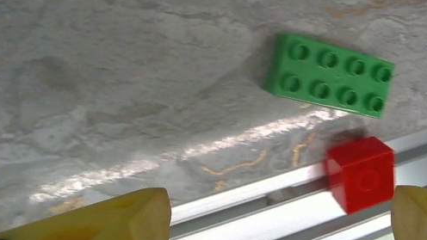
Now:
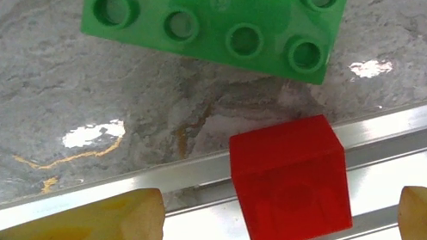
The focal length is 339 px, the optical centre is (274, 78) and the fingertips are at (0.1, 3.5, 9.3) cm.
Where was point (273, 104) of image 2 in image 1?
[345, 132]
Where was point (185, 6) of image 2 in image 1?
[322, 81]
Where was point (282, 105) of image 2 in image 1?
[350, 132]
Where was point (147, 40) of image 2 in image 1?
[304, 98]
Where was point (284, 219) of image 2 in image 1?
[363, 193]
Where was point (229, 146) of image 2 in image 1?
[325, 155]
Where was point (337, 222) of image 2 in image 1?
[388, 194]
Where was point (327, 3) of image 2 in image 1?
[386, 79]
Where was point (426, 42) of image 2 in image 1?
[422, 95]
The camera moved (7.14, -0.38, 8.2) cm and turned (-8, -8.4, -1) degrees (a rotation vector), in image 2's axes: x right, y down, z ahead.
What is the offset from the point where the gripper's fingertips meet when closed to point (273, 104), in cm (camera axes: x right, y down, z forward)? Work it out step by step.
In image 1: (345, 132)
Lens distortion: small
With the camera's turn undone = (345, 132) rotated by (8, 8.4, 1) degrees = (397, 87)
Parallax in x = 397 − 273 = 124 px
Pixels from centre = 397 − 274 = 123 px
Depth = (focal length × move right − pixels from centre × move ahead) ÷ parallax = (339 × 7.14 − 123 × 8.2) ÷ 124 = (2420.46 − 1008.6) ÷ 124 = 1411.86 ÷ 124 = 11.4 cm
Right of the camera = (x − centre x) × depth ÷ focal length = (273 − 274) × 11.4 ÷ 339 = 0.0 cm
Down from the camera = (y − centre y) × depth ÷ focal length = (104 − 78) × 11.4 ÷ 339 = 0.9 cm
Offset = (right, down, depth) − fingertips = (0.0, 0.9, 11.4) − (0.1, 3.5, 9.3) = (-0.1, -2.6, 2.1) cm
Is that point where the fingertips would close? no
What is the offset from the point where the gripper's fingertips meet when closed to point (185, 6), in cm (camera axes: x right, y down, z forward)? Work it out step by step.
In image 1: (322, 81)
Lens distortion: small
With the camera's turn undone = (322, 81) rotated by (8, 8.4, 1) degrees = (375, 34)
Parallax in x = 375 − 185 = 190 px
Pixels from centre = 375 − 274 = 101 px
Depth = (focal length × move right − pixels from centre × move ahead) ÷ parallax = (339 × 7.14 − 101 × 8.2) ÷ 190 = (2420.46 − 828.2) ÷ 190 = 1592.26 ÷ 190 = 8.4 cm
Right of the camera = (x − centre x) × depth ÷ focal length = (185 − 274) × 8.4 ÷ 339 = -2.2 cm
Down from the camera = (y − centre y) × depth ÷ focal length = (6 − 78) × 8.4 ÷ 339 = -1.8 cm
Offset = (right, down, depth) − fingertips = (-2.2, -1.8, 8.4) − (0.1, 3.5, 9.3) = (-2.3, -5.3, -0.9) cm
Is that point where the fingertips would close? no
